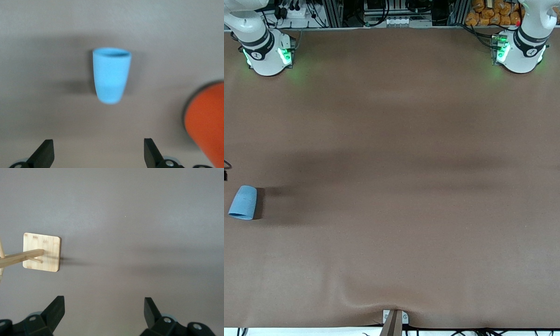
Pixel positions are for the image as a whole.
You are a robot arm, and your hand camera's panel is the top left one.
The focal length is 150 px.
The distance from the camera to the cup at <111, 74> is 295 mm.
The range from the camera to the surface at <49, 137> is 415 mm.
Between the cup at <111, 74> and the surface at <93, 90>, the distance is 95 mm.
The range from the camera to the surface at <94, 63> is 304 mm.
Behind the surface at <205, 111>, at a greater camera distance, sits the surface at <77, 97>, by 56 mm.
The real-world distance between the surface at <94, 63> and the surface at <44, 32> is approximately 132 mm.
